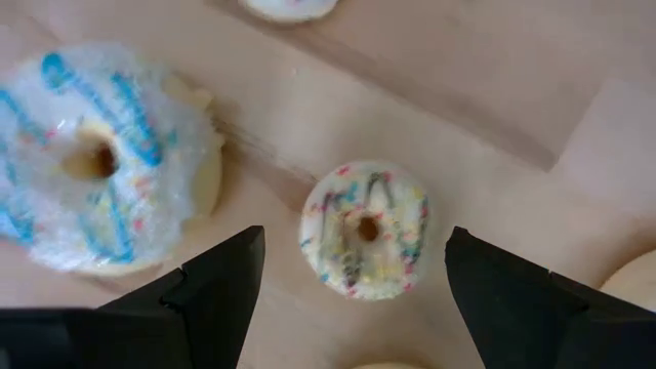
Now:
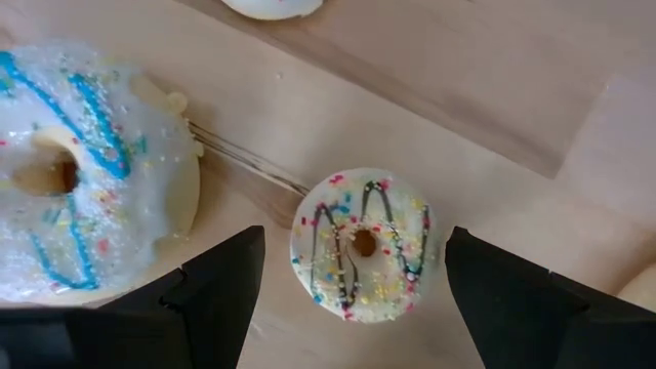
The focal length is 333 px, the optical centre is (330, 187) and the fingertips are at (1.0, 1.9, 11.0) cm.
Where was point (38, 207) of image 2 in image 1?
[83, 190]
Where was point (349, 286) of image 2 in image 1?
[352, 266]
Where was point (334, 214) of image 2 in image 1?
[341, 202]
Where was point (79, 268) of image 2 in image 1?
[119, 243]
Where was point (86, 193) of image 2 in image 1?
[124, 178]
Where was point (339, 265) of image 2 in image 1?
[345, 247]
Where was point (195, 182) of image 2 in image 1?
[217, 170]
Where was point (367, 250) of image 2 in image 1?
[370, 235]
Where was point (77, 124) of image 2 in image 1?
[115, 119]
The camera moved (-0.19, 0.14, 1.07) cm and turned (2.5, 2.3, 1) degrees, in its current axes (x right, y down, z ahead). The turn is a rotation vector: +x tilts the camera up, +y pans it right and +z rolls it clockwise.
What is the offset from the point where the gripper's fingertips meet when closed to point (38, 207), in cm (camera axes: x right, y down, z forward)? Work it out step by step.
Match in image 1: (83, 190)
Lens distortion: small
Without the rotation = (83, 190) rotated by (-2.5, -2.3, -1) degrees = (61, 209)
Parallax in x = 61 - 38 = 23 px
Pixels from centre = 61 - 330 = -269 px
Depth = (focal length * move right - pixels from centre * move ahead) / parallax = (333 * (-0.19) - (-269) * 1.07) / 23 = (-63.27 - (-287.83)) / 23 = 224.56 / 23 = 9.8 cm
Right of the camera = (x - centre x) * depth / focal length = (38 - 330) * 9.8 / 333 = -8.6 cm
Down from the camera = (y - centre y) * depth / focal length = (207 - 187) * 9.8 / 333 = 0.6 cm
Offset = (right, down, depth) - fingertips = (-8.6, 0.6, 9.8) - (1.0, 1.9, 11.0) = (-9.6, -1.3, -1.2) cm
Is that point where the fingertips would close? no
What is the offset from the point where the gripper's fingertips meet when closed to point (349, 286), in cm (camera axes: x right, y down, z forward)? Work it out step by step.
Match in image 1: (352, 266)
Lens distortion: small
Without the rotation = (352, 266) rotated by (-2.5, -2.3, -1) degrees = (340, 281)
Parallax in x = 340 - 349 = -9 px, too small to triangulate
Depth by eye ≈ 10.1 cm
Right of the camera = (x - centre x) * depth / focal length = (349 - 330) * 10.1 / 333 = 0.6 cm
Down from the camera = (y - centre y) * depth / focal length = (286 - 187) * 10.1 / 333 = 3.0 cm
Offset = (right, down, depth) - fingertips = (0.6, 3.0, 10.1) - (1.0, 1.9, 11.0) = (-0.4, 1.1, -0.9) cm
Is that point where the fingertips would close? yes
